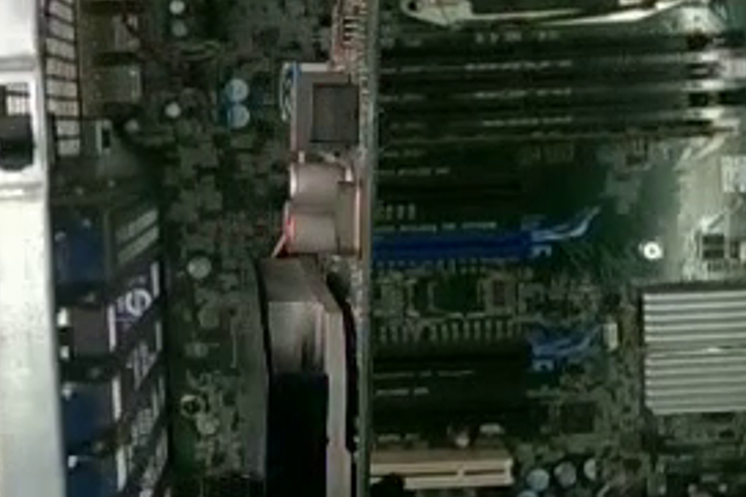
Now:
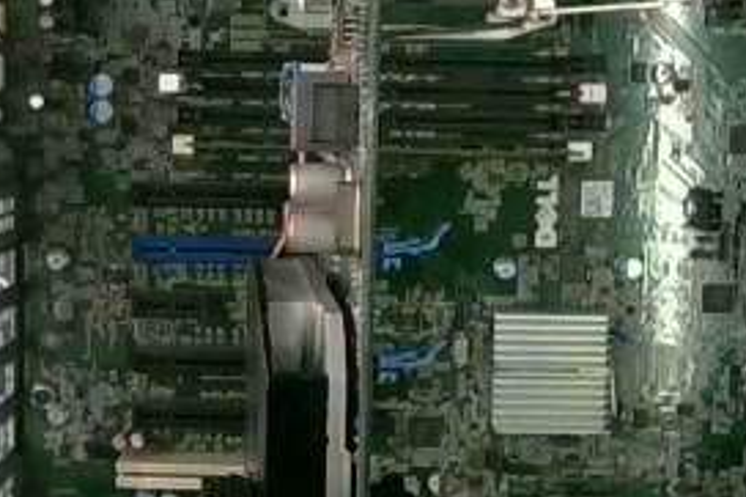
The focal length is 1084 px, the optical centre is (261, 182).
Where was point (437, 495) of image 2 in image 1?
[594, 481]
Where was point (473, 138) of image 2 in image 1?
[614, 121]
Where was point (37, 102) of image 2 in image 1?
[174, 111]
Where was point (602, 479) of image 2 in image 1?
out of view
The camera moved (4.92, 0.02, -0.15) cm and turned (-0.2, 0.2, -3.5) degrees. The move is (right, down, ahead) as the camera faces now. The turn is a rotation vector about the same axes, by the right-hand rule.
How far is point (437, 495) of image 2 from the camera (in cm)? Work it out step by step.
Same point in image 1: (594, 481)
Lens distortion: small
With the camera's turn undone = (594, 481) rotated by (0.2, -0.2, 3.5) degrees = (571, 496)
Disparity in x = 571 - 437 = 134 px
Pixels from centre = 571 - 261 = 310 px
Depth = (focal length * move right - pixels from centre * move ahead) / disparity = (1084 * 4.92 - 310 * (-0.15)) / 134 = (5333.28 - (-46.5)) / 134 = 5379.78 / 134 = 40.1 cm
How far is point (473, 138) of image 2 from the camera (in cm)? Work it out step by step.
Same point in image 1: (614, 121)
Lens distortion: small
With the camera's turn undone = (614, 121) rotated by (0.2, -0.2, 3.5) degrees = (613, 139)
Disparity in x = 613 - 473 = 140 px
Pixels from centre = 613 - 261 = 352 px
Depth = (focal length * move right - pixels from centre * move ahead) / disparity = (1084 * 4.92 - 352 * (-0.15)) / 140 = (5333.28 - (-52.8)) / 140 = 5386.08 / 140 = 38.5 cm
